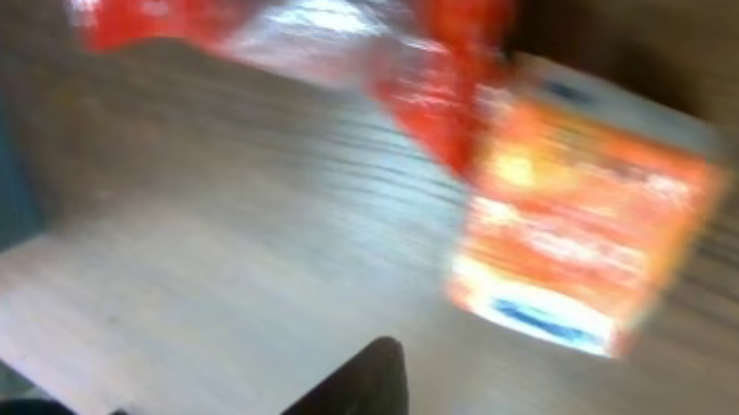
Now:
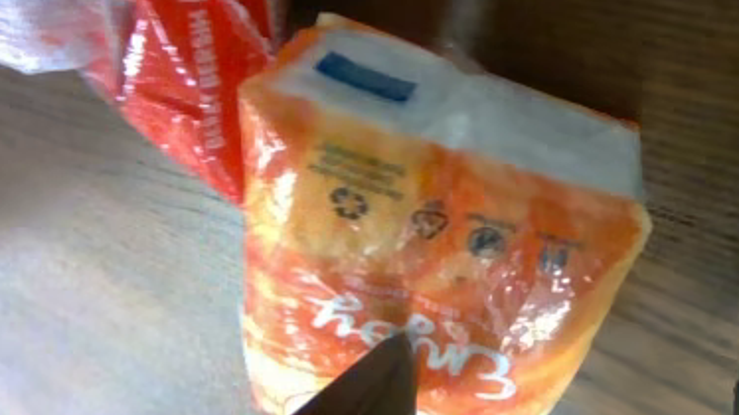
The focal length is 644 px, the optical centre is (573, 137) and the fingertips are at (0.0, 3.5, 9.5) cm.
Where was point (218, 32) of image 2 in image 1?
[481, 65]
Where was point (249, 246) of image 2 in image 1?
[490, 189]
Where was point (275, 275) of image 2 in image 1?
[509, 204]
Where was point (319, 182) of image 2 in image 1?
[549, 148]
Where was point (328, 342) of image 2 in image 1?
[529, 252]
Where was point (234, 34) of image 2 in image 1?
[489, 66]
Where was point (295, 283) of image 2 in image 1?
[521, 210]
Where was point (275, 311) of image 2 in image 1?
[500, 229]
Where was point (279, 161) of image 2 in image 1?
[527, 137]
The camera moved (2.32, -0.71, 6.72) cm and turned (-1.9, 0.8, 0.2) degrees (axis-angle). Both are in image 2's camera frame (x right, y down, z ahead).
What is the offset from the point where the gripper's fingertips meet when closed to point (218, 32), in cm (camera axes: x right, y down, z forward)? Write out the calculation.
Match in image 1: (481, 65)
Lens distortion: small
Corrected for the turn = (481, 65) rotated by (1.9, -0.8, -0.2) degrees = (471, 43)
Disparity in x = 471 - 218 = 253 px
Pixels from centre = 471 - 573 = -102 px
Depth = (focal length * move right - pixels from centre * move ahead) / disparity = (644 * 2.32 - (-102) * 6.72) / 253 = (1494.08 - (-685.44)) / 253 = 2179.52 / 253 = 8.6 cm
Right of the camera = (x - centre x) * depth / focal length = (218 - 573) * 8.6 / 644 = -4.7 cm
Down from the camera = (y - centre y) * depth / focal length = (32 - 137) * 8.6 / 644 = -1.4 cm
From the fingertips = (right, down, depth) - fingertips = (-4.7, -1.4, 8.6) - (0.0, 3.5, 9.5) = (-4.7, -4.9, -0.9) cm
Between the fingers? no
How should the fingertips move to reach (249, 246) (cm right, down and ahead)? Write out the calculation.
Match in image 1: (490, 189)
Lens distortion: small
Corrected for the turn = (490, 189) rotated by (1.9, -0.8, -0.2) degrees = (481, 168)
Disparity in x = 481 - 249 = 232 px
Pixels from centre = 481 - 573 = -92 px
Depth = (focal length * move right - pixels from centre * move ahead) / disparity = (644 * 2.32 - (-92) * 6.72) / 232 = (1494.08 - (-618.24)) / 232 = 2112.32 / 232 = 9.1 cm
Right of the camera = (x - centre x) * depth / focal length = (249 - 573) * 9.1 / 644 = -4.6 cm
Down from the camera = (y - centre y) * depth / focal length = (246 - 137) * 9.1 / 644 = 1.5 cm
From the fingertips = (right, down, depth) - fingertips = (-4.6, 1.5, 9.1) - (0.0, 3.5, 9.5) = (-4.6, -2.0, -0.4) cm
Between the fingers? no
